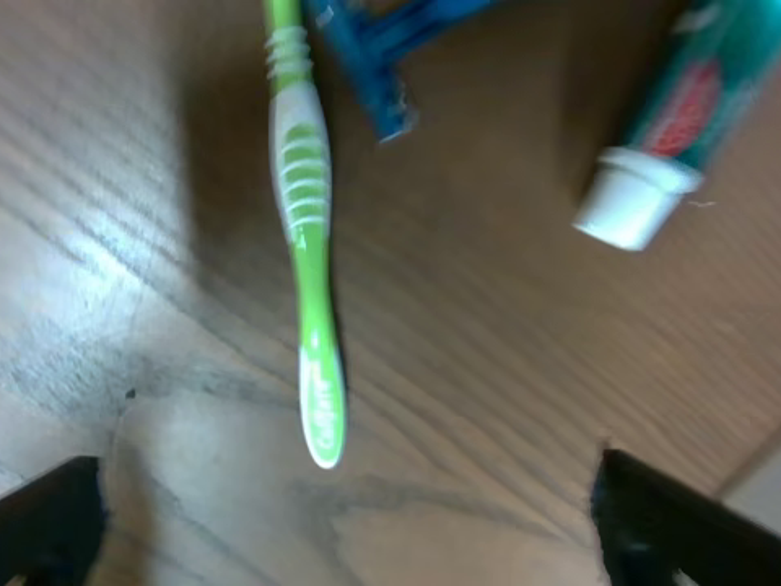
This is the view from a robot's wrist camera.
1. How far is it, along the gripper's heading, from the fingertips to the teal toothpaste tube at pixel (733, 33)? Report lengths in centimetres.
6.7cm.
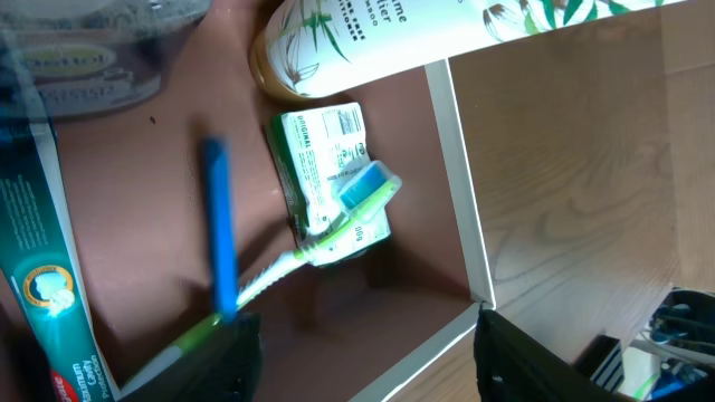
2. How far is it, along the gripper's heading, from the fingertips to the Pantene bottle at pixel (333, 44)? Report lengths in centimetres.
8.5cm.
